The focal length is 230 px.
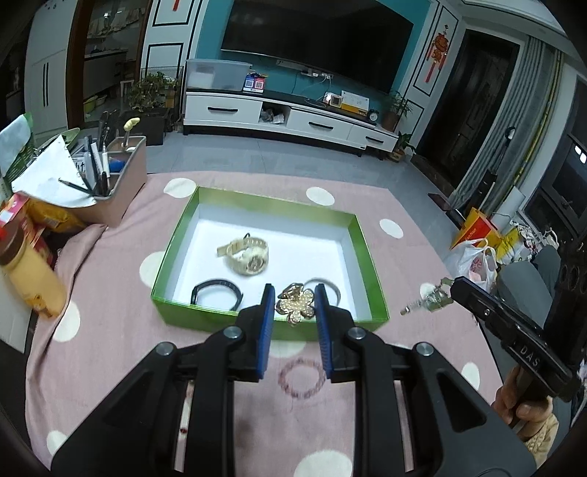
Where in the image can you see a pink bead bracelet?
[302, 380]

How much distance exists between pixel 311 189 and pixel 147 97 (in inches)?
65.39

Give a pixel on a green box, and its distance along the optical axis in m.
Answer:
[363, 242], 0.343 m

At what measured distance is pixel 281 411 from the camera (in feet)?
0.654

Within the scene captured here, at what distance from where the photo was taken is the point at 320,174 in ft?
5.316

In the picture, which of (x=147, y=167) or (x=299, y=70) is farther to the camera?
(x=299, y=70)

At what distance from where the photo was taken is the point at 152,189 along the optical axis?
0.398 meters

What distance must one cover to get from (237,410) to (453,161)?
3.248 metres

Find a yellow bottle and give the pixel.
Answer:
(33, 275)

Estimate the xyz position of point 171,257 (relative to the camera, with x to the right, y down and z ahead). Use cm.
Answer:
(-15.0, 3.1, 24.7)

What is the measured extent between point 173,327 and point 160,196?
273 mm

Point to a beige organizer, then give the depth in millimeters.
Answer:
(121, 184), 299 millimeters

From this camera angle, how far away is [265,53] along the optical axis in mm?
1420

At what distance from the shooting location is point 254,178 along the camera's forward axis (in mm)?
509

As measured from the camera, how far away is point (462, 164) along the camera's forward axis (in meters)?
2.189

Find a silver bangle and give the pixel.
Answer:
(332, 286)

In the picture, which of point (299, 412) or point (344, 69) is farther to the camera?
point (344, 69)

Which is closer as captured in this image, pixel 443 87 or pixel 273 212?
pixel 273 212

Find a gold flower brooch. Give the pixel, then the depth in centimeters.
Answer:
(296, 303), 11.3 centimeters

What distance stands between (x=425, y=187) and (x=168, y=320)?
8.451 feet

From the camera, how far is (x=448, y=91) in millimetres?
1867

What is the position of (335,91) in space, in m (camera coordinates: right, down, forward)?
(0.400, -1.347, 1.838)

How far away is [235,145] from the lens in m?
1.612
